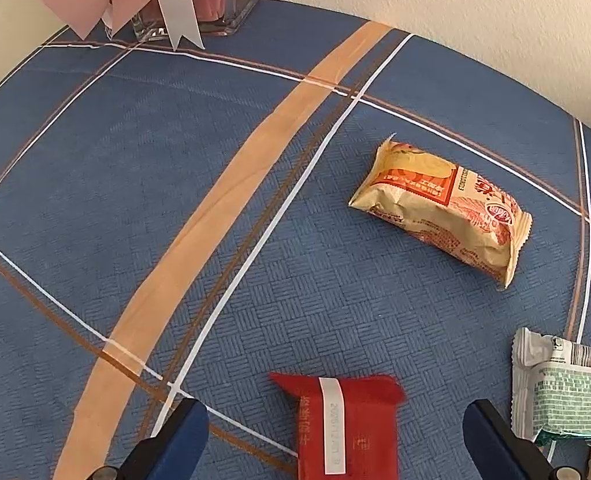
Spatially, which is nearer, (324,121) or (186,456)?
(186,456)

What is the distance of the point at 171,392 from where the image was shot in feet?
0.49

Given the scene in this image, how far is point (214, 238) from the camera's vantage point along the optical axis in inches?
7.39

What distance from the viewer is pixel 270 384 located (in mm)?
152

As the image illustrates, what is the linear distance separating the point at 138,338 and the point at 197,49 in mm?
254

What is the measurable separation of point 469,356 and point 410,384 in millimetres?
36

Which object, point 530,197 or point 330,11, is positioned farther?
point 330,11

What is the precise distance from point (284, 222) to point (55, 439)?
0.17 m

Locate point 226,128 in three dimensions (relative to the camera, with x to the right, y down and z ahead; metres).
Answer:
(-0.047, -0.076, 0.228)

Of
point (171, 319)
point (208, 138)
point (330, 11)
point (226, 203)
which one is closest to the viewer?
point (171, 319)

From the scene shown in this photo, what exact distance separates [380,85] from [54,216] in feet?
0.83

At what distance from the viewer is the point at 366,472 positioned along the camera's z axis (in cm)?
11.3

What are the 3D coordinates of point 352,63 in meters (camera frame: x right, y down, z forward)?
(0.043, -0.151, 0.271)

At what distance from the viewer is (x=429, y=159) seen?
0.591 ft

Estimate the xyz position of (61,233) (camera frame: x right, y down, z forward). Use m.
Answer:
(-0.148, -0.011, 0.190)

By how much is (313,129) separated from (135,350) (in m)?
0.17

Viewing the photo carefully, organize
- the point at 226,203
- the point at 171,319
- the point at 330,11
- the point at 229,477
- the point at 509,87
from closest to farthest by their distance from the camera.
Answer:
1. the point at 229,477
2. the point at 171,319
3. the point at 226,203
4. the point at 509,87
5. the point at 330,11

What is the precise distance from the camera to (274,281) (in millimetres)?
176

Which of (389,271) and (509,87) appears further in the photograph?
(509,87)

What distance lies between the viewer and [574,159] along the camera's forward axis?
9.37 inches

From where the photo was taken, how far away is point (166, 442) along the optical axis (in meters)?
0.08

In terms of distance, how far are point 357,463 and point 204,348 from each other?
88 millimetres

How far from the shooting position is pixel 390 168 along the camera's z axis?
17.4cm
